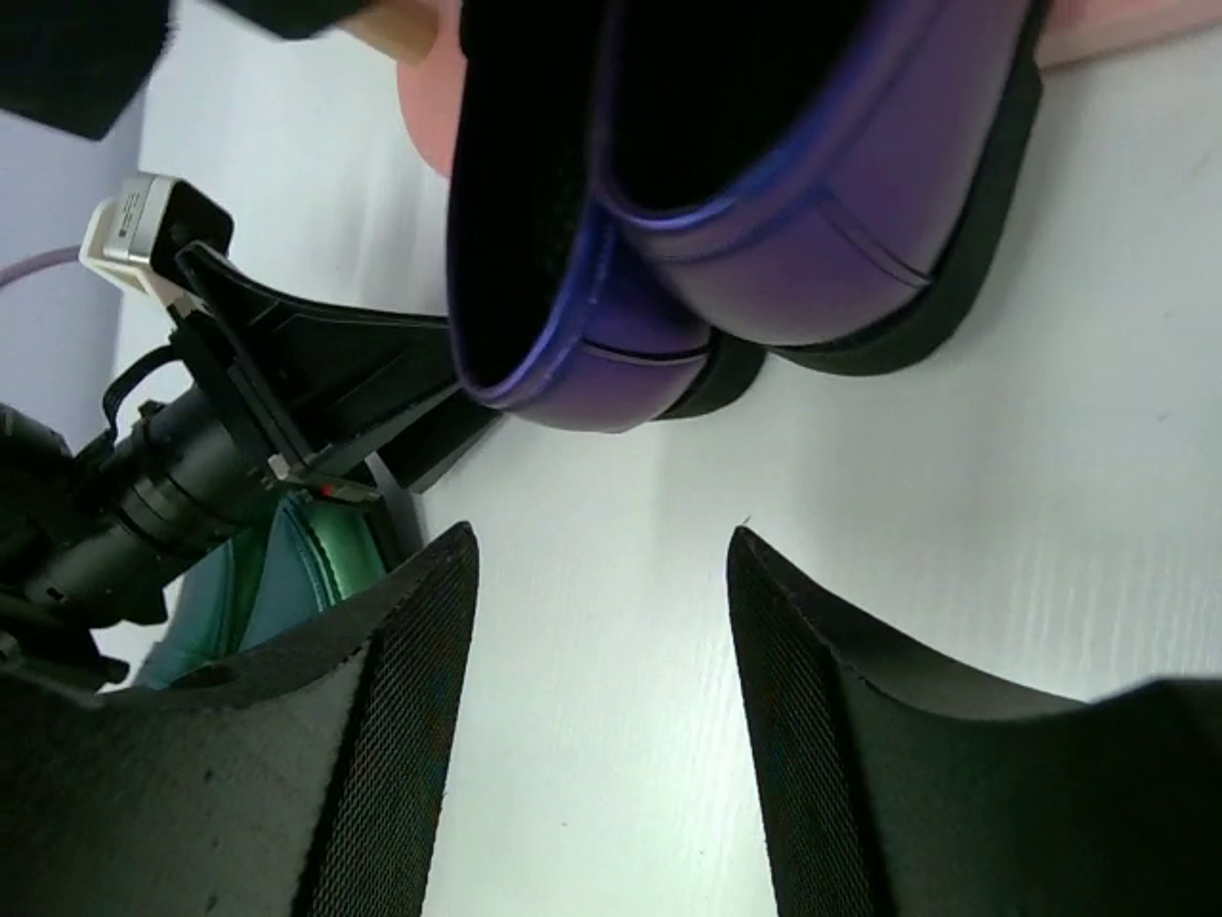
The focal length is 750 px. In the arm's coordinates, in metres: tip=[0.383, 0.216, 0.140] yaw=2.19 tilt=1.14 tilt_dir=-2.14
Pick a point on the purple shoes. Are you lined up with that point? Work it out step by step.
Purple shoes: at (764, 211)
Going straight down, the gripper lands at: (839, 552)
Error right in the image ≈ 0.036 m (measured parallel to the ground, though from here the point appears left of the landing spot)
Error up in the image ≈ 0.061 m
Image right, in the arm's axes = (cos(yaw), sin(yaw)) = (cos(2.19), sin(2.19)) = (-0.580, 0.814)
Image up, in the arm's axes = (-sin(yaw), cos(yaw)) = (-0.814, -0.580)
Move = error right × image right + error up × image up = 0.036 × (-0.580, 0.814) + 0.061 × (-0.814, -0.580) = (-0.071, -0.006) m
New position = tip + move = (0.383, 0.216) + (-0.071, -0.006) = (0.312, 0.210) m
Distance to move = √((-0.071)² + (-0.006)²) = 0.071 m
Lined up (within 0.02 m)? 0.071 ≥ 0.02, so no
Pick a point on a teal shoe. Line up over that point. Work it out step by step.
Teal shoe: at (287, 574)
Going straight down, the gripper lands at: (839, 552)
Error right in the image ≈ -0.251 m
Error up in the image ≈ -0.013 m
Image right, in the arm's axes = (cos(yaw), sin(yaw)) = (cos(2.19), sin(2.19)) = (-0.580, 0.814)
Image up, in the arm's axes = (-sin(yaw), cos(yaw)) = (-0.814, -0.580)
Move = error right × image right + error up × image up = -0.251 × (-0.580, 0.814) + (-0.013) × (-0.814, -0.580) = (0.156, -0.197) m
New position = tip + move = (0.383, 0.216) + (0.156, -0.197) = (0.539, 0.019) m
Distance to move = √(0.156² + (-0.197)²) = 0.251 m
Already lined up (within 0.02 m)? 0.251 ≥ 0.02, so no
